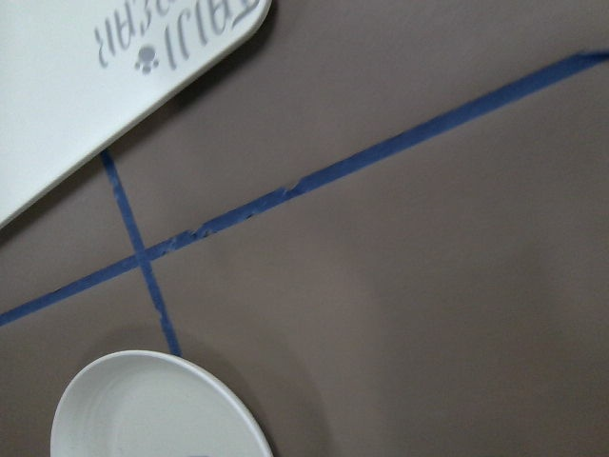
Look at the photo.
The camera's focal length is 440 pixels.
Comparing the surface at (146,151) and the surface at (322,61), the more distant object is the surface at (146,151).
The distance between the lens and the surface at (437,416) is 0.264 m.
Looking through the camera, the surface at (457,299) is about 0.254 m away.
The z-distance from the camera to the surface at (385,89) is 0.257 m.
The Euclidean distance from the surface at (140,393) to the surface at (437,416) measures 0.215 m.
